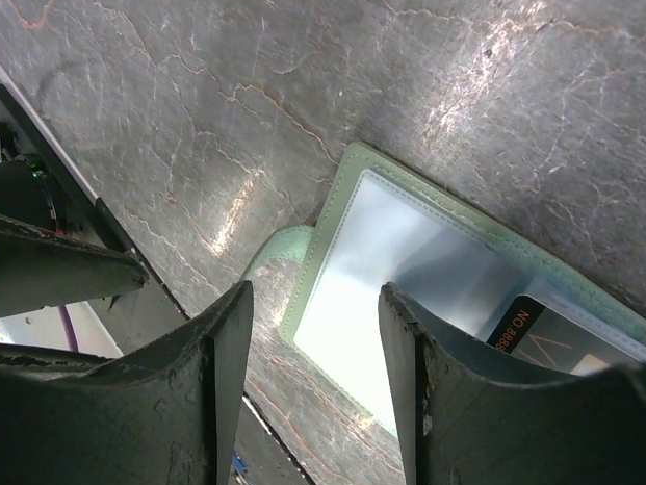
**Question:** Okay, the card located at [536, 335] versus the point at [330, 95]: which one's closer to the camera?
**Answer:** card located at [536, 335]

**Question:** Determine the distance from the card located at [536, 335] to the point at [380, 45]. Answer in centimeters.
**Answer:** 10.1

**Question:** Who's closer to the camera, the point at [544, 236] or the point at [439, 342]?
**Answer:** point at [439, 342]

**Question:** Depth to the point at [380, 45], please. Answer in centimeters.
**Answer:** 12.8

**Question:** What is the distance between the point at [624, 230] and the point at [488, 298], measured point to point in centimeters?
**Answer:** 4.2

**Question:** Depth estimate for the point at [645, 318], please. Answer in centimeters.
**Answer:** 10.8

